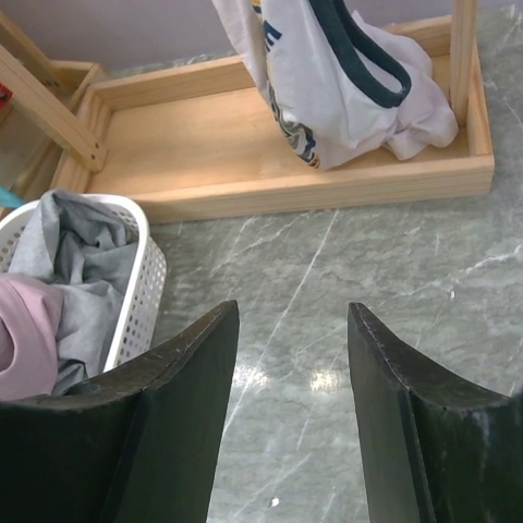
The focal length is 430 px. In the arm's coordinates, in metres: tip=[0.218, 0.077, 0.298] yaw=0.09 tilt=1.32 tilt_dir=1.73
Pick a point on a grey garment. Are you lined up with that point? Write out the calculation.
Grey garment: pixel (75, 245)
Going straight down, the gripper lands at: (387, 406)
Gap right in the image ≈ -0.333 m
Gap up in the image ≈ 0.173 m
Image right, in the arm's axes = (cos(yaw), sin(yaw)) = (cos(0.09), sin(0.09)) = (0.996, 0.090)
Image up, in the arm's axes = (-sin(yaw), cos(yaw)) = (-0.090, 0.996)
Move = gap right * image right + gap up * image up = -0.333 * (0.996, 0.090) + 0.173 * (-0.090, 0.996) = (-0.347, 0.142) m
New position = tip + move = (0.218, 0.077) + (-0.347, 0.142) = (-0.129, 0.219) m
Length of the move = sqrt((-0.347)^2 + 0.142^2) = 0.375 m
Lined up (within 0.02 m)? 0.375 >= 0.02, so no
